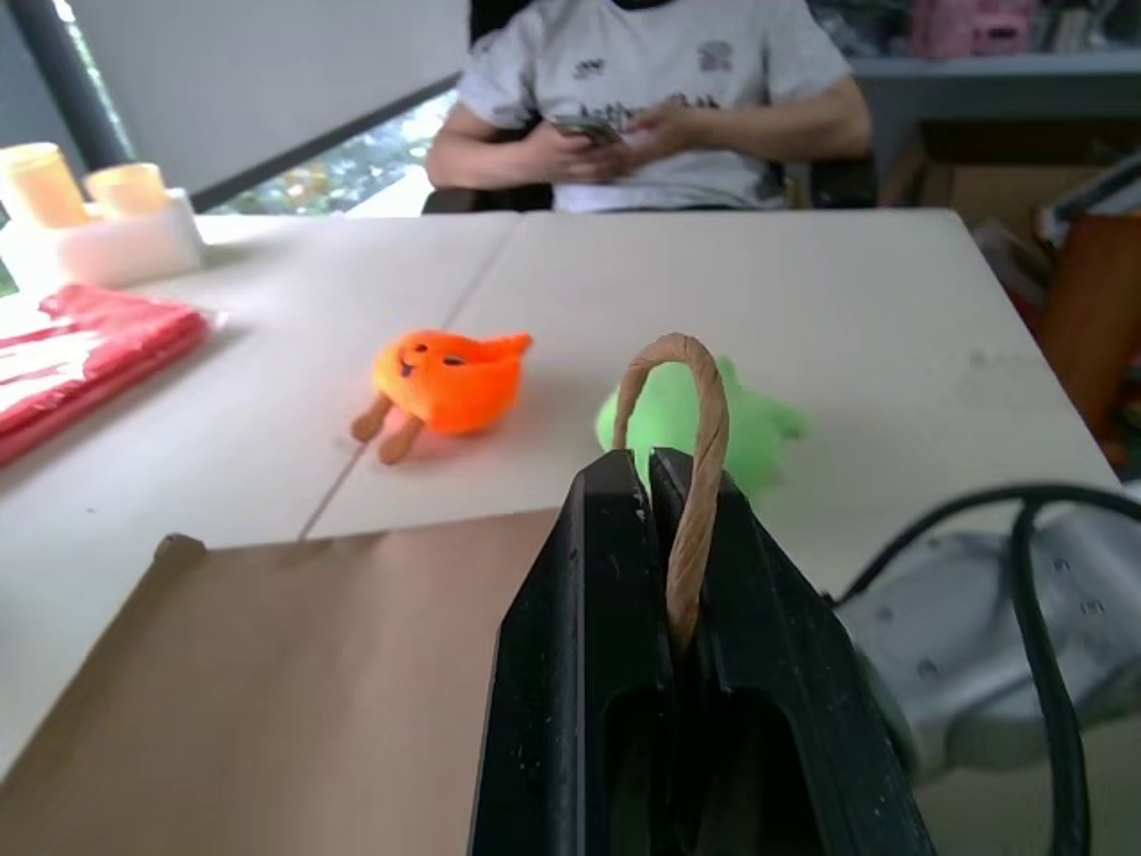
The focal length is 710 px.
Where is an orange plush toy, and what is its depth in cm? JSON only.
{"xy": [453, 384], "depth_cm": 38.2}
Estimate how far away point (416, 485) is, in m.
0.377
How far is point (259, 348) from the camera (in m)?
0.525
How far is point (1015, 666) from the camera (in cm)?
17.7
